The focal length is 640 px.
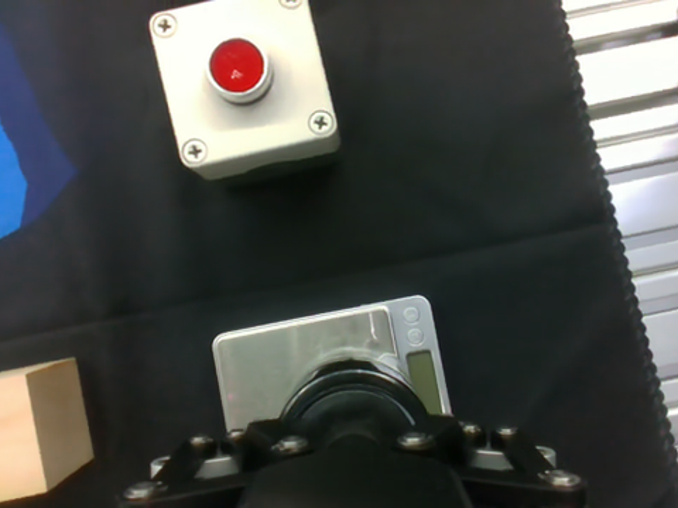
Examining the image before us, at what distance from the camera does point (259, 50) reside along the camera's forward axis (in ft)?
0.935

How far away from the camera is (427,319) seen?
1.204 feet

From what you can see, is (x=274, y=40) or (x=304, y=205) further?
(x=304, y=205)

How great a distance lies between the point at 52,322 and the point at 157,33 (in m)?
0.183

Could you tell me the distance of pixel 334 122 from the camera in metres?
0.297

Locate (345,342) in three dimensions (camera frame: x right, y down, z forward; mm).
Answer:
(4, 51, 365)

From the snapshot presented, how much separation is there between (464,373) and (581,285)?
0.285 feet

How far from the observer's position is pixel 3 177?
1.257ft

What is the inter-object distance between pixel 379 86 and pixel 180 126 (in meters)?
0.134

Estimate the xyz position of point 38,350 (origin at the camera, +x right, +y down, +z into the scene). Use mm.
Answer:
(-174, 56, 380)

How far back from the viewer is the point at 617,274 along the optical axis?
374 millimetres

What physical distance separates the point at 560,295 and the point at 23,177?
1.061 feet

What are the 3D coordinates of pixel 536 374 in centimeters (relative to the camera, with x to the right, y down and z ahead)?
(11.6, 7.1, 37.3)

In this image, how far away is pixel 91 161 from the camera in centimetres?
38.2

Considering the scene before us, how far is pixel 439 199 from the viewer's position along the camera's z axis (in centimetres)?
37.8

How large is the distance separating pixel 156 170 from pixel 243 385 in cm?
13.7

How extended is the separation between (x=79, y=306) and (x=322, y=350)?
14.5cm

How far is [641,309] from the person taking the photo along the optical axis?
0.375m

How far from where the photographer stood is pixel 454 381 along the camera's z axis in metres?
0.374

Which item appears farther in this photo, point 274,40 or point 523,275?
point 523,275

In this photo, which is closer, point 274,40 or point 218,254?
point 274,40
